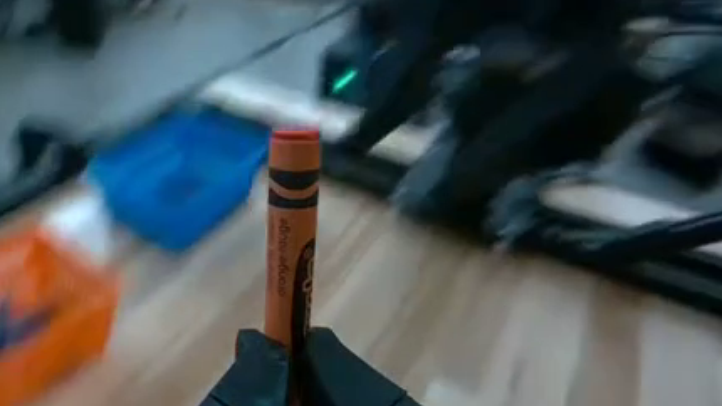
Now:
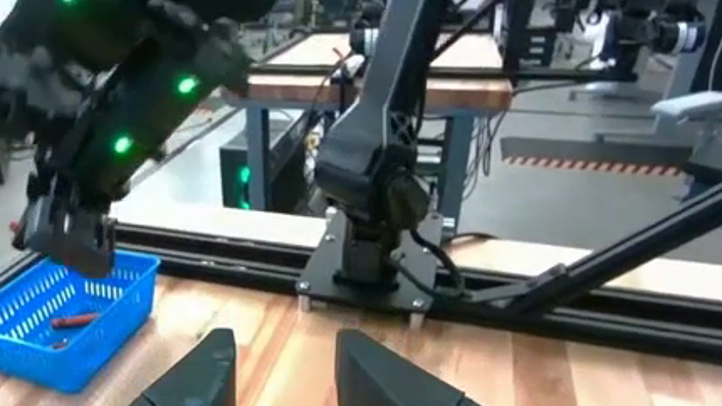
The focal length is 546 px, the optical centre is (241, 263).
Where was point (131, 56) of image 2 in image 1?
moved
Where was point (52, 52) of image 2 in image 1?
moved
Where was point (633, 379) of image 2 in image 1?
[705, 341]
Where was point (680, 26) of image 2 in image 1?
out of view
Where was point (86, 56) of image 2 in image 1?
moved
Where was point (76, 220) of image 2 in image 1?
moved
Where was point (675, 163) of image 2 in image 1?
out of view
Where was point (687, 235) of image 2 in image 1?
out of view
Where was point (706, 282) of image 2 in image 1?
out of view
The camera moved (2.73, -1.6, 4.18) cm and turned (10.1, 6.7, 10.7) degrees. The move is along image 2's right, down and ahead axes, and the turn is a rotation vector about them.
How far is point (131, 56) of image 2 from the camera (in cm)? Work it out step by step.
In image 1: it moved, so can't triangulate
Depth by eye ~ 31.4 cm
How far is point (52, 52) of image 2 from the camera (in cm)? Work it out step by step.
In image 1: it moved, so can't triangulate
Depth by eye ~ 29.5 cm
